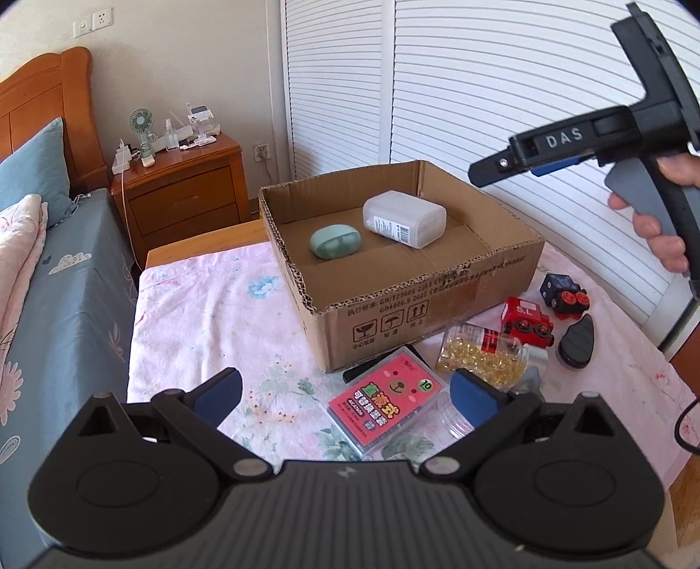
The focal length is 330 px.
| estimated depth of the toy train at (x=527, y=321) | 10.9 inches |
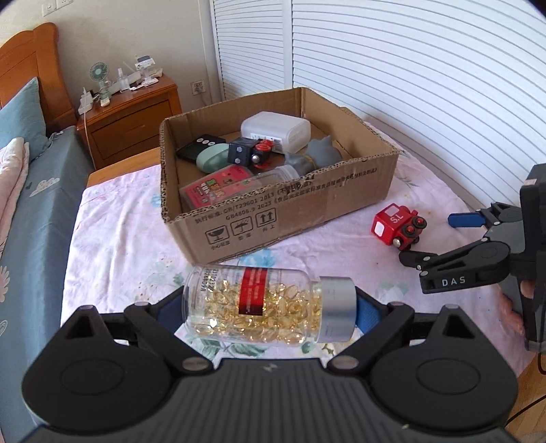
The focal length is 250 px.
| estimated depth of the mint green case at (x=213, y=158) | 12.8 inches |
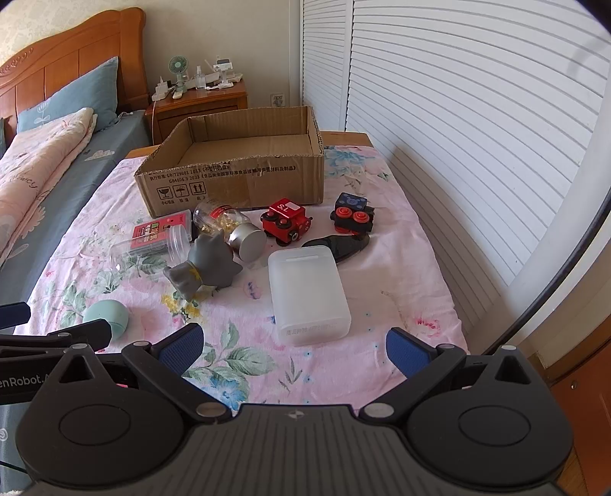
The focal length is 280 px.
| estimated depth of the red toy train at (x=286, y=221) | 12.6 inches |
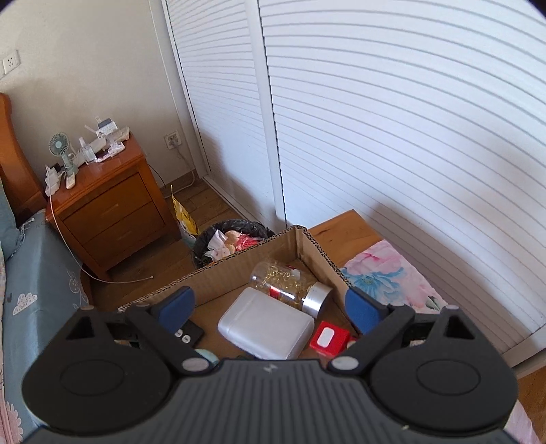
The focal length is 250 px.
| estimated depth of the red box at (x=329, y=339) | 8.3 inches |
